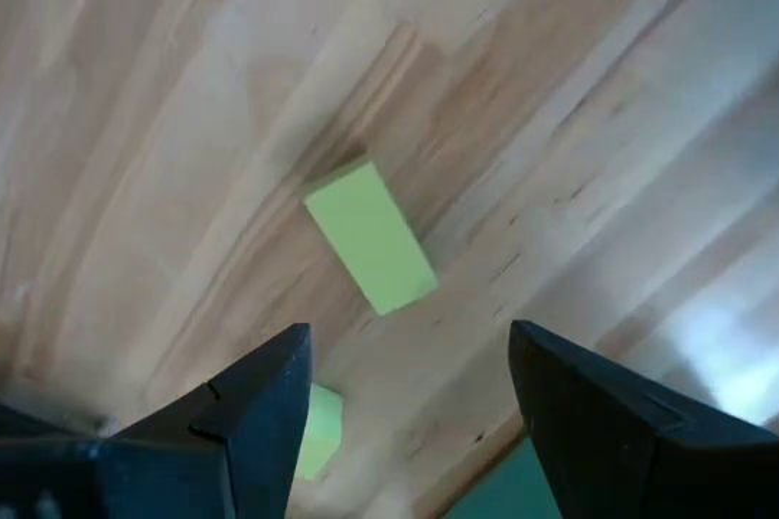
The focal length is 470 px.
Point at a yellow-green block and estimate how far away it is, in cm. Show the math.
Pixel: (351, 203)
Opposite edges: (334, 174), (407, 302)
Apparent size = sqrt((407 - 334)**2 + (302 - 174)**2) = 147 px
Real size ~ 6.0 cm
Depth = focal length * real size / apparent size = 470 * 6.0 / 147 = 19.2 cm
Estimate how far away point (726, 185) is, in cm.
19.3
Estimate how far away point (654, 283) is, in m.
0.215
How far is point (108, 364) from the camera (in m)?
0.235
